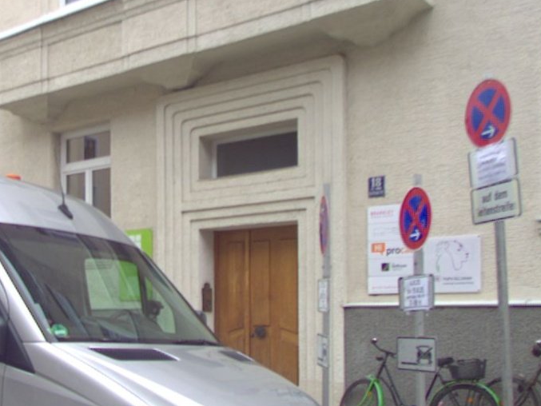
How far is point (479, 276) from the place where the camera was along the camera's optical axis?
30.8ft

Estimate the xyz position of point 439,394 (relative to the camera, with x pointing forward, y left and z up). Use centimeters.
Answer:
(907, -175, -200)

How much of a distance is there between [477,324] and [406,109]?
249 cm

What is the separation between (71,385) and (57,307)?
1.56 ft

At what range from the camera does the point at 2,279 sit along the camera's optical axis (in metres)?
4.03

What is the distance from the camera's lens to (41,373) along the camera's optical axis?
378cm

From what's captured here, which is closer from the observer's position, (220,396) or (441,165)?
(220,396)

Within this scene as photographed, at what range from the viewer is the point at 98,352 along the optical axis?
3803mm

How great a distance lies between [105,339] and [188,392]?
1.85 feet

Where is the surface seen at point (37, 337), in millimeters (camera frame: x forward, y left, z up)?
(3887, 1166, -652)

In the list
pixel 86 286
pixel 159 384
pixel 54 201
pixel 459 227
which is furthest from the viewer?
pixel 459 227

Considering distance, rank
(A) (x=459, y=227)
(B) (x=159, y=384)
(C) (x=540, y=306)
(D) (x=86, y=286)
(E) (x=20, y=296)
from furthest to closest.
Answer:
1. (A) (x=459, y=227)
2. (C) (x=540, y=306)
3. (D) (x=86, y=286)
4. (E) (x=20, y=296)
5. (B) (x=159, y=384)

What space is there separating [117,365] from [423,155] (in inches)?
259

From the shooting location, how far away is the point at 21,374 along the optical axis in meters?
3.81

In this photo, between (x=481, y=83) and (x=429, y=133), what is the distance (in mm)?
4364

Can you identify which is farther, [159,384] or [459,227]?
[459,227]

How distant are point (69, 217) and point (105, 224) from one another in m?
0.40

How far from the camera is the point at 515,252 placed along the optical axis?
9191 mm

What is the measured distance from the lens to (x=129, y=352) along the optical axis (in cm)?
389

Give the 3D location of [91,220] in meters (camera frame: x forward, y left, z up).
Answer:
(5.22, 1.17, -0.09)

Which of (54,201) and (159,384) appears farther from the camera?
(54,201)

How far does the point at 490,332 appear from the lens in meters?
9.18

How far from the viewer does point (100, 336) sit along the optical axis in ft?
12.9
